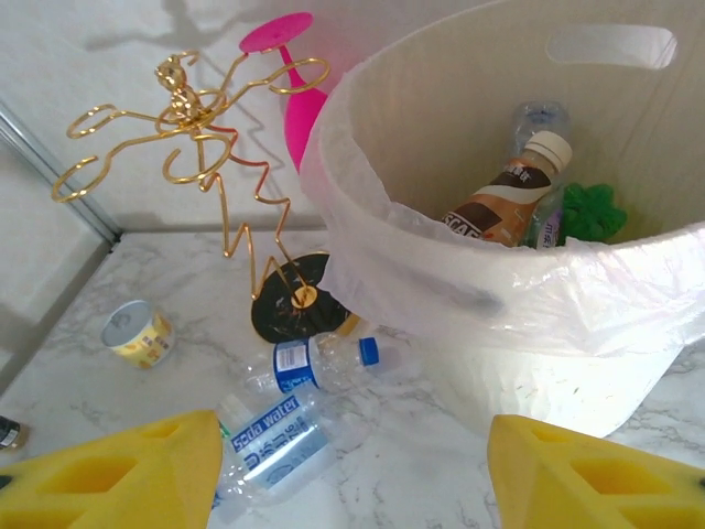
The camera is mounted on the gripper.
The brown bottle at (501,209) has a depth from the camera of 304mm.
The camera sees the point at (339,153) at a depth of 247mm.
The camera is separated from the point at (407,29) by 427mm.
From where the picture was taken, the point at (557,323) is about 197mm away.
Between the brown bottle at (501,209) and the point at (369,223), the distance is 133mm.
